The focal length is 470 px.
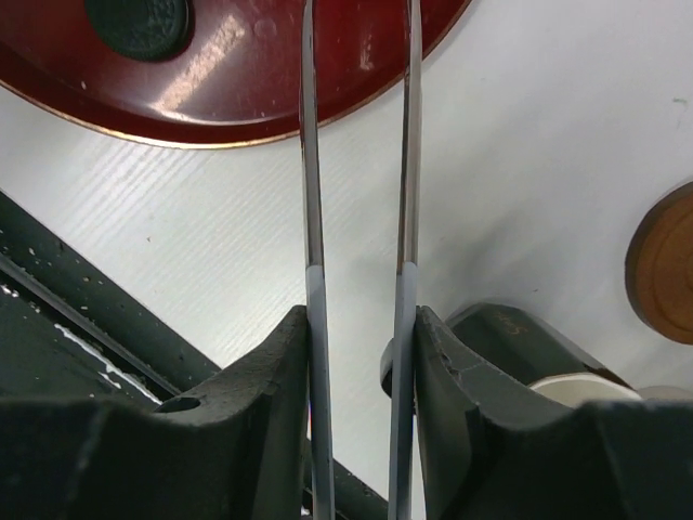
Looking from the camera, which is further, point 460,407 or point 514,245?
point 514,245

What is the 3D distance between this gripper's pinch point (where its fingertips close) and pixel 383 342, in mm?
148

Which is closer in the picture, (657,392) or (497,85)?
(497,85)

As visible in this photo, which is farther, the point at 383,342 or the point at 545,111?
the point at 383,342

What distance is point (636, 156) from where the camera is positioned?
0.27 meters

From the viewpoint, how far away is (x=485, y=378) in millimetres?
86

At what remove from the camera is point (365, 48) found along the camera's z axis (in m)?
0.24

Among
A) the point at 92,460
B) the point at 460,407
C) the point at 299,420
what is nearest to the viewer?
the point at 92,460

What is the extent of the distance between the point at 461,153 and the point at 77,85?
7.97 inches

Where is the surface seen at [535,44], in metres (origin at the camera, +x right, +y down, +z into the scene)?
(0.103, -0.117, 0.249)

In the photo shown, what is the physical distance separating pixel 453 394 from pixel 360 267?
0.651ft

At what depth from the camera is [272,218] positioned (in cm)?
26.6

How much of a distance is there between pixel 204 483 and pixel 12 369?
0.940 ft

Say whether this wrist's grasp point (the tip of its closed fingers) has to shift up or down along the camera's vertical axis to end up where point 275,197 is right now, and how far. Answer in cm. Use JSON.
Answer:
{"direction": "up", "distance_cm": 5.2}

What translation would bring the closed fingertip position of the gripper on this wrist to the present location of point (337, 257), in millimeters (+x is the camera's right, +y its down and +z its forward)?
(-10, -19, 125)

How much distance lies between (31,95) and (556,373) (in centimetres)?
25.9

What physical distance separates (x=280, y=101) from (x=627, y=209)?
0.21 meters

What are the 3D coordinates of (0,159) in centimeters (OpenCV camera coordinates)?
(-17.9, -5.2, 24.9)

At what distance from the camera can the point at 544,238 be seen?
0.917ft

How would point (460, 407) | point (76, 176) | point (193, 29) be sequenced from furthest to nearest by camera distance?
point (76, 176)
point (193, 29)
point (460, 407)

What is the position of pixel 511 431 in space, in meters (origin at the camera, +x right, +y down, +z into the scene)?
(0.017, 0.018, 0.047)

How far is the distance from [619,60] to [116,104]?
0.891 feet

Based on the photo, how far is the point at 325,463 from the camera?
129 millimetres

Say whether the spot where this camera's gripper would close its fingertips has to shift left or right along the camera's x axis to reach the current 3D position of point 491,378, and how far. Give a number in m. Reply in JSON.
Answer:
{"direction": "right", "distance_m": 0.022}

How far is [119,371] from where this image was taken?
11.23 inches

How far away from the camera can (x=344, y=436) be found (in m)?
0.31

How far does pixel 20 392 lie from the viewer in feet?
0.92
